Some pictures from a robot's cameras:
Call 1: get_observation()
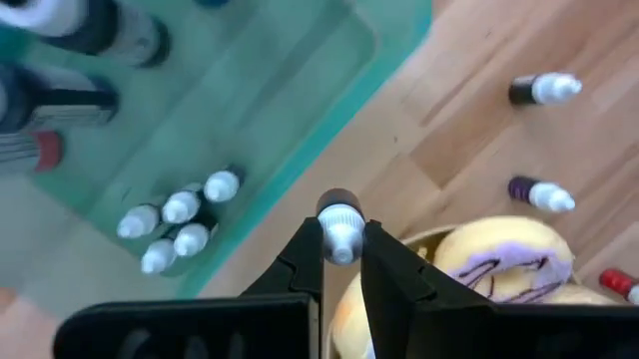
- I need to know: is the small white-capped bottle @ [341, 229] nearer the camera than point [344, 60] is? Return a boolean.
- True
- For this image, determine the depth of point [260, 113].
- Around 221 mm
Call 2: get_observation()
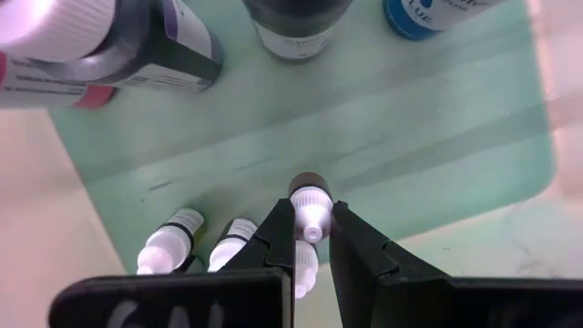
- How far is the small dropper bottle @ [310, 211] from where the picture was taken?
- Around 94 mm
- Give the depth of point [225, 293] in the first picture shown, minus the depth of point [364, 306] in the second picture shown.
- 182 mm
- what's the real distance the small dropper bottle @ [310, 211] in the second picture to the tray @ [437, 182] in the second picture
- Around 90 mm
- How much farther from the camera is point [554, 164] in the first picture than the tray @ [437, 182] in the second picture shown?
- 87 mm
